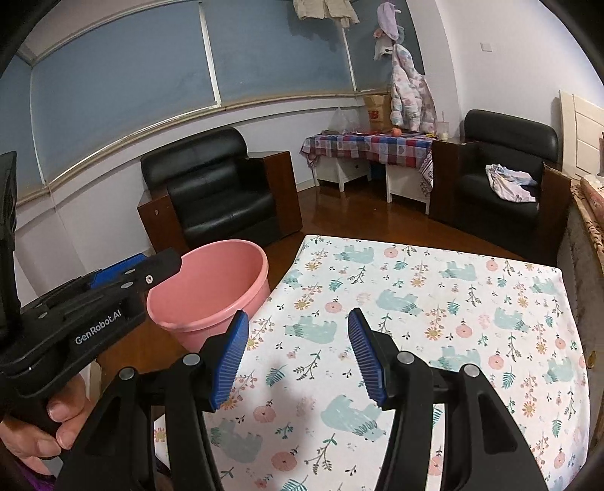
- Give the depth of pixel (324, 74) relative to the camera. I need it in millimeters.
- 1845 millimeters
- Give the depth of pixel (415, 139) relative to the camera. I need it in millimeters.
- 1232 millimeters
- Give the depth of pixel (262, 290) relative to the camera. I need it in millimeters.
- 331 millimeters
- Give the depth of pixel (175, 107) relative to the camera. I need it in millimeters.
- 1303 millimeters
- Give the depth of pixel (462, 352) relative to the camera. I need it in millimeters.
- 202 millimeters
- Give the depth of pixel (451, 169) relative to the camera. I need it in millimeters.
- 1081 millimeters
